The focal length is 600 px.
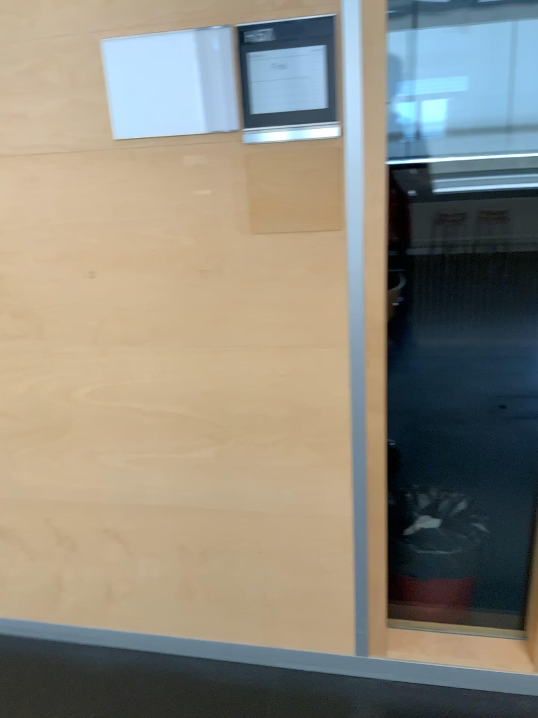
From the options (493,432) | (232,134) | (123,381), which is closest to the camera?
(232,134)

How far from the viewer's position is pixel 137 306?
1.54 metres

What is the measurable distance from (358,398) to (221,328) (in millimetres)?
398

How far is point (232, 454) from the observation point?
5.40 feet

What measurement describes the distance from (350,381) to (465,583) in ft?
3.51

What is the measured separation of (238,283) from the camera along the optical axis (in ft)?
4.85

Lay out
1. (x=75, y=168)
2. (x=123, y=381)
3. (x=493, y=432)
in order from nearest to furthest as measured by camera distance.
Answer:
(x=75, y=168), (x=123, y=381), (x=493, y=432)

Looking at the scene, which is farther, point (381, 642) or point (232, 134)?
point (381, 642)

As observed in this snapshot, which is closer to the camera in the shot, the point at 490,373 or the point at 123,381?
the point at 123,381

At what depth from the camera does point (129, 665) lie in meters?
1.90

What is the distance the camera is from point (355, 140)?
1323 millimetres

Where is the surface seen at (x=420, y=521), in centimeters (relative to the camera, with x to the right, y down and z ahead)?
(65, 72, 255)

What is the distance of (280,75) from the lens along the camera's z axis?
1286mm

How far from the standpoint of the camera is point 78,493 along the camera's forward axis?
1.78 metres

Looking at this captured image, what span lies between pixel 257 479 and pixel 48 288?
757mm

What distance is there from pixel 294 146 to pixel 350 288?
351mm

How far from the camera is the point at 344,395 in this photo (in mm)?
1523

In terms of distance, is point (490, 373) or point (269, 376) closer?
point (269, 376)

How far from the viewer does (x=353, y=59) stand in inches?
50.0

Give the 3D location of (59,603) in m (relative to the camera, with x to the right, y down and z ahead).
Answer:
(-0.68, 0.82, 1.96)

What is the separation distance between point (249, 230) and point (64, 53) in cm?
57

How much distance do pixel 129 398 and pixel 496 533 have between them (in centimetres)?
164

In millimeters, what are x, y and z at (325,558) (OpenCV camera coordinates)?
(163, 590, 1719)
